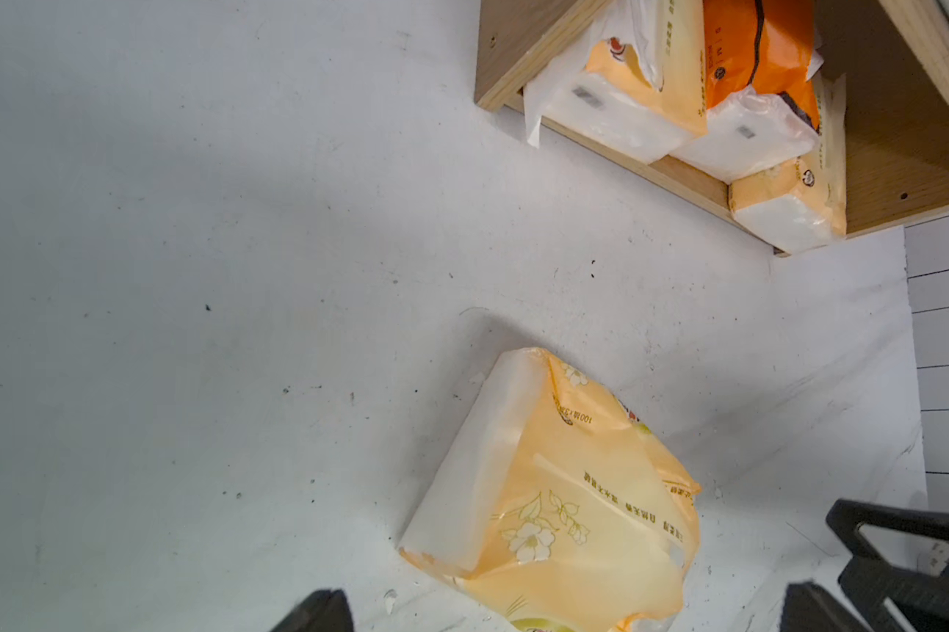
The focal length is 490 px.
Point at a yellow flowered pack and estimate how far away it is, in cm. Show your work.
Position in the image: (555, 521)
Endpoints: (506, 617), (633, 414)
Size in the image = sqrt((633 - 506)^2 + (617 - 414)^2) = 239 px
True size: about 8.9 cm
Depth = focal length * true size / size in the image = 490 * 8.9 / 239 = 18.2 cm
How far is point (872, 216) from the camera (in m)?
0.390
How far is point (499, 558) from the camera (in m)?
0.171
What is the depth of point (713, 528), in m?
0.342
